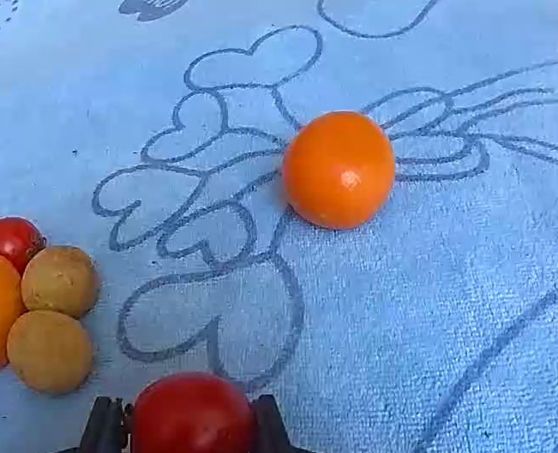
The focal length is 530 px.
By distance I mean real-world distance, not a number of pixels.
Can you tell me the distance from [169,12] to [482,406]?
335mm

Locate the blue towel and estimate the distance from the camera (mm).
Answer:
(490, 355), 135 mm

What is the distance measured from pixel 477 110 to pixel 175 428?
0.180 metres

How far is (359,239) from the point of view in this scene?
0.174m

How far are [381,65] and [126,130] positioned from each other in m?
0.130

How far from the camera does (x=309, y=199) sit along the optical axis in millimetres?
170

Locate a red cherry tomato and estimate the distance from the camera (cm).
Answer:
(192, 430), 10.2 cm

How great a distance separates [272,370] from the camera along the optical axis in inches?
5.66

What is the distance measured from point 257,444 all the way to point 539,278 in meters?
0.101

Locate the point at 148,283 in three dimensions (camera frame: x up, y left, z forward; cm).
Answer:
(-1.9, 4.4, 17.6)

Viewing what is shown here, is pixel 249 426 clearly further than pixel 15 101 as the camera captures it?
No

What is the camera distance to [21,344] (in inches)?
5.61

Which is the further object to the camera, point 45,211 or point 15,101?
point 15,101

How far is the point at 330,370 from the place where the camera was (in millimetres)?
141

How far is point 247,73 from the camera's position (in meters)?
0.264

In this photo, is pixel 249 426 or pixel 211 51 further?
pixel 211 51

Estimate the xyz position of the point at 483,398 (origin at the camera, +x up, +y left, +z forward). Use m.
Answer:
(-0.043, -0.055, 0.126)

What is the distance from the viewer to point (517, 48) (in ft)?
0.799

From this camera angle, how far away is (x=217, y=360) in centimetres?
15.0
